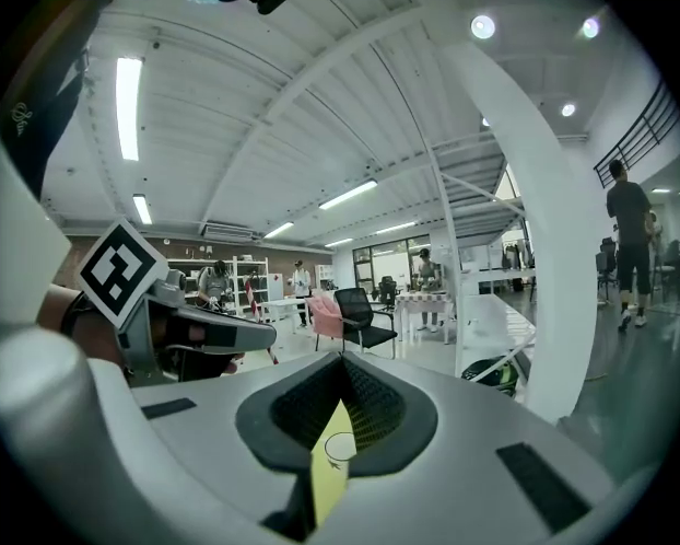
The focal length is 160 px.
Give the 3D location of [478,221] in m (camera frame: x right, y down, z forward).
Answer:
(1.115, -0.408, 1.069)

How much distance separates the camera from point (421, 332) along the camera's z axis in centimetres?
283.0

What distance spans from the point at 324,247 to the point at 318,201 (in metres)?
2.107

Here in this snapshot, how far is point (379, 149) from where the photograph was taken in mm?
2058

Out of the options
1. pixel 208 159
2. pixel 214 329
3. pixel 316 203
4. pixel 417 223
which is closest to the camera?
pixel 214 329

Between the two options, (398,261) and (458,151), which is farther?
(398,261)

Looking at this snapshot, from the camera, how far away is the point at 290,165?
227.3 centimetres

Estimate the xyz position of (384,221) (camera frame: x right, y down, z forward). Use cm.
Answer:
(132.0, -151.8, 471.4)

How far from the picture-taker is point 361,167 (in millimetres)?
2500

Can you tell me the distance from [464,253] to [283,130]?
17.954 ft

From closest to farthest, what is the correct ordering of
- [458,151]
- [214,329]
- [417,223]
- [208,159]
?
[214,329] < [458,151] < [208,159] < [417,223]

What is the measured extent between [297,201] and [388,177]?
6.669 feet

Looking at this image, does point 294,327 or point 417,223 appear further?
point 417,223

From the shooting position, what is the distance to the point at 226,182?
205.2cm

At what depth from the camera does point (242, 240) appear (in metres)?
4.587

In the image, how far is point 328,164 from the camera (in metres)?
2.366

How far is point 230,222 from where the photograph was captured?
12.874ft

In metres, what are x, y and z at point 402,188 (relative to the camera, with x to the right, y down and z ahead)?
(1.357, -1.807, 3.212)

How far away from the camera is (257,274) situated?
4801 millimetres

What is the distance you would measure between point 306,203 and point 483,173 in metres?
3.337

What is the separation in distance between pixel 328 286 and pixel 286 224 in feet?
7.385

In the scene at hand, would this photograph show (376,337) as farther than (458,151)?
Yes

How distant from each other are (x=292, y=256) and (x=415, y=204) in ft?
13.986
